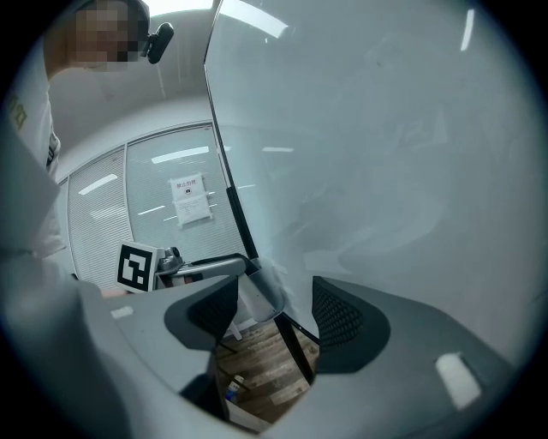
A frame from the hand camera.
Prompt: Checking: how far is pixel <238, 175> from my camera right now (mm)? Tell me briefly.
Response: From where the picture was taken, pixel <238, 175> is about 239 mm away.

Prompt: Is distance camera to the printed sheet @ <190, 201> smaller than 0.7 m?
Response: no

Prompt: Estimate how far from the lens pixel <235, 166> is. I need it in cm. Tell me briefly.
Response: From the lens, pixel <235, 166> is about 23.6 cm away.

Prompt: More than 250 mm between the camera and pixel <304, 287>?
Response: no

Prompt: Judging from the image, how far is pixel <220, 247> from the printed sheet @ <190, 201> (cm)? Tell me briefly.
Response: The printed sheet @ <190, 201> lies at a distance from pixel <220, 247> of about 53.1 cm.

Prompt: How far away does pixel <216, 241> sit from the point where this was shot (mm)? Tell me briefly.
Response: The distance from the camera to pixel <216, 241> is 1171 mm.

